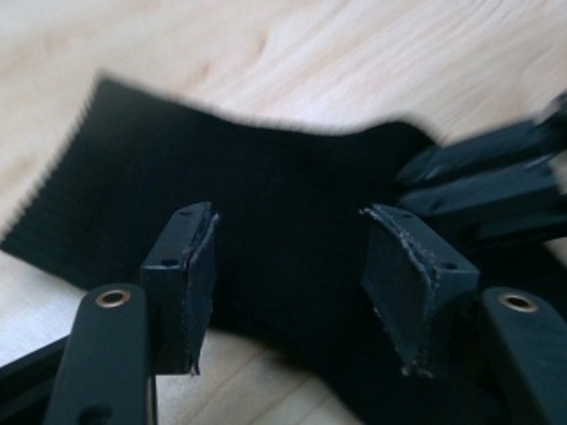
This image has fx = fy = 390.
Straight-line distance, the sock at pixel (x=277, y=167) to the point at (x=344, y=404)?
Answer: 72 millimetres
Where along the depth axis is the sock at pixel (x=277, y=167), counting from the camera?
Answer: 128 millimetres
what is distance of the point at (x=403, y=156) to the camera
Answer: 117 millimetres
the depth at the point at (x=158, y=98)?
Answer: 147 millimetres
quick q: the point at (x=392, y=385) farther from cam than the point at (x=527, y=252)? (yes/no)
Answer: no
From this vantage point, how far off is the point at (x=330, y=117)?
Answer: 162 millimetres
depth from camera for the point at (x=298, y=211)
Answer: 118 millimetres
